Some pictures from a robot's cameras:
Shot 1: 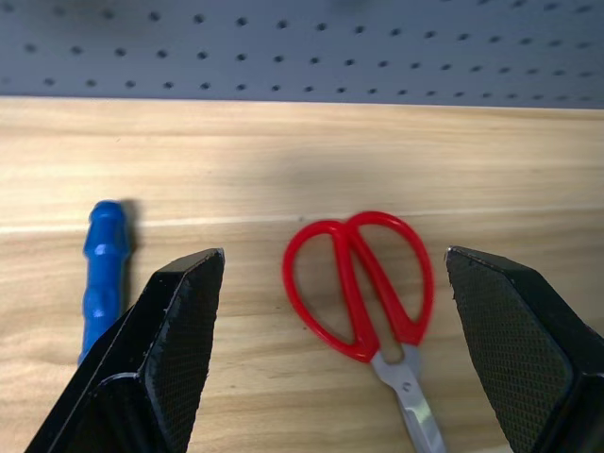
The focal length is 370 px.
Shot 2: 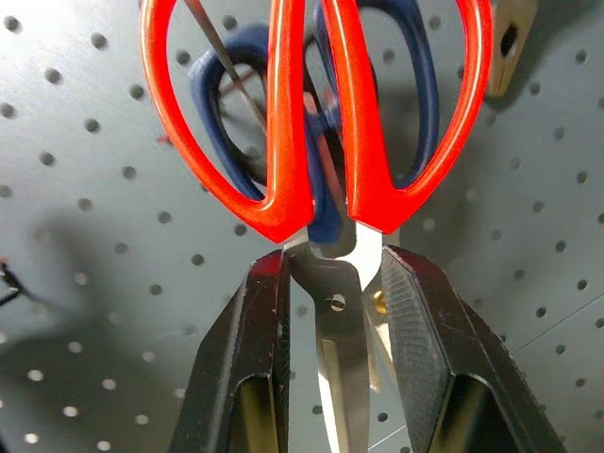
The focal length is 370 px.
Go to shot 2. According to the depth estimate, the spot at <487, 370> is 2.4 inches from the camera.
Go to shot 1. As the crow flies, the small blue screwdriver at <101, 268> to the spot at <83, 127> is 4.5 inches.
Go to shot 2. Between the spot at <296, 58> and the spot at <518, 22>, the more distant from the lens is the spot at <518, 22>.
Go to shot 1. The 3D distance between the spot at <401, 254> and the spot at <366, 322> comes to 2.2 inches.
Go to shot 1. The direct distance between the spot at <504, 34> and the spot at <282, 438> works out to 12.0 inches.
